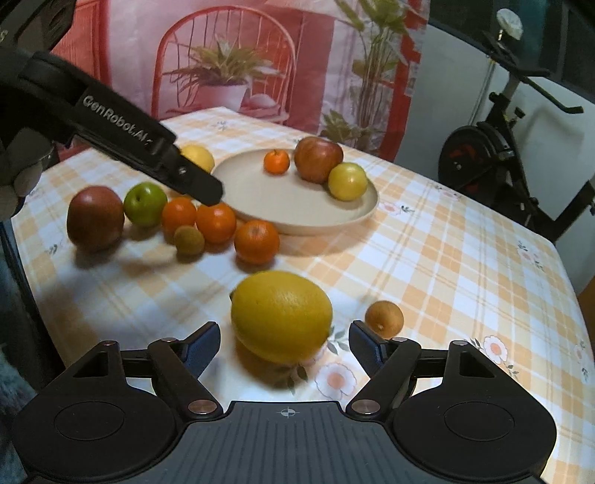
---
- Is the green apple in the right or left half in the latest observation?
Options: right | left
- left
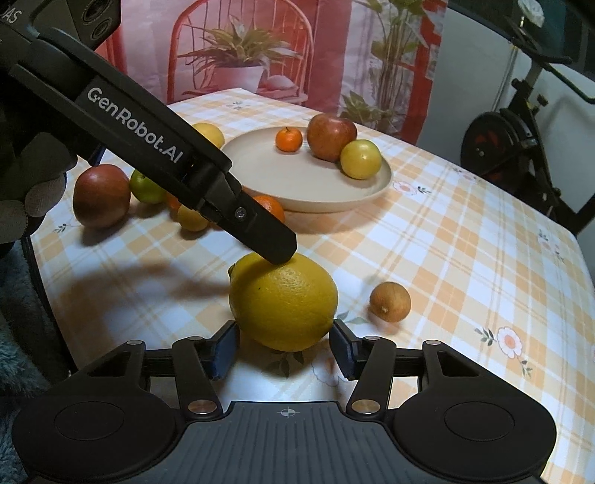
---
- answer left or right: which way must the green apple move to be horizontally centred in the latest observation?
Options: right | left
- right
